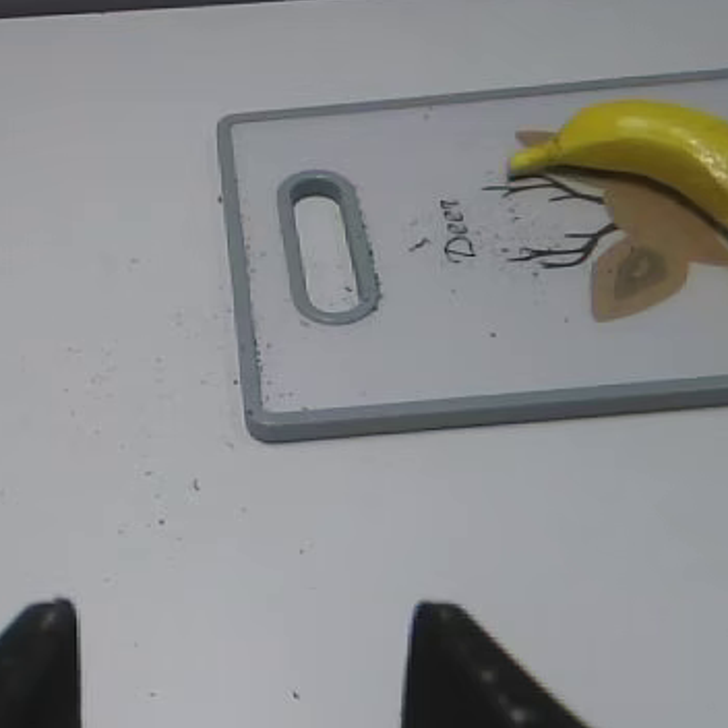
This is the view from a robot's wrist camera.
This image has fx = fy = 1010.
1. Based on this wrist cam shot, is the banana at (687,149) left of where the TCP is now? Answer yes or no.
No
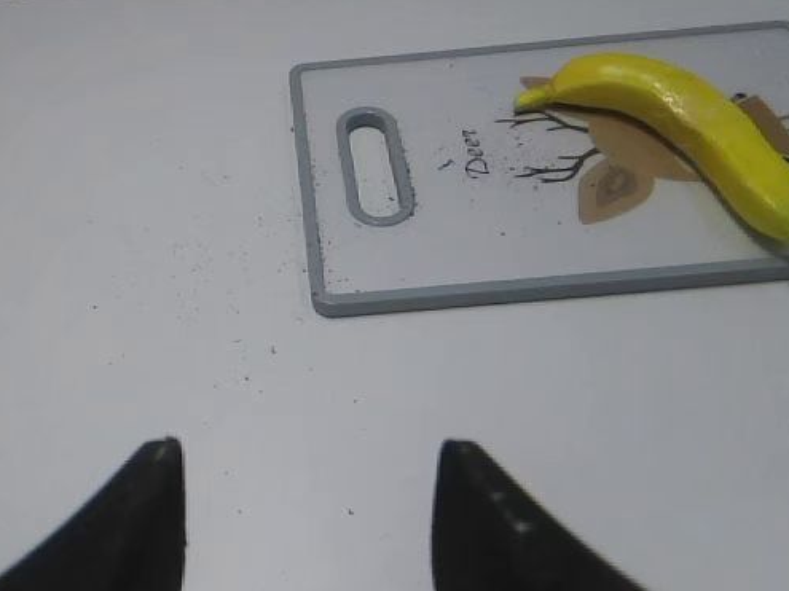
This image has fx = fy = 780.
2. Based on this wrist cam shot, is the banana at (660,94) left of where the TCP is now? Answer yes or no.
No
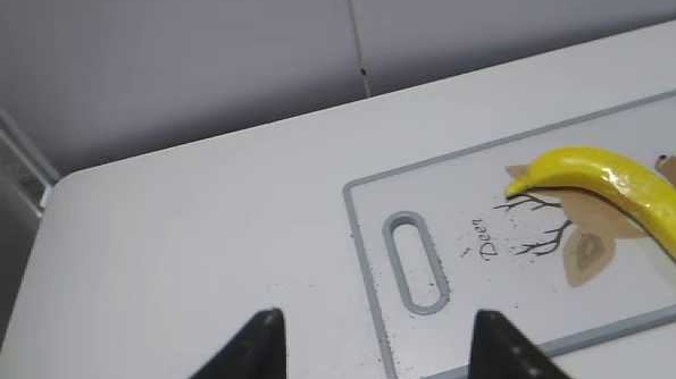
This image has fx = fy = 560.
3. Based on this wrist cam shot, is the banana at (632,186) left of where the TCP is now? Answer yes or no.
No
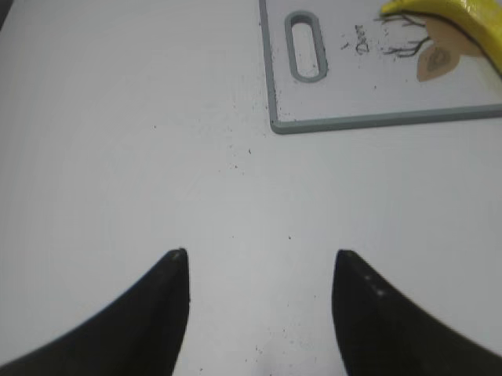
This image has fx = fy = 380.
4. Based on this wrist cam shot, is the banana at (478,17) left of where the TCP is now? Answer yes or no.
No
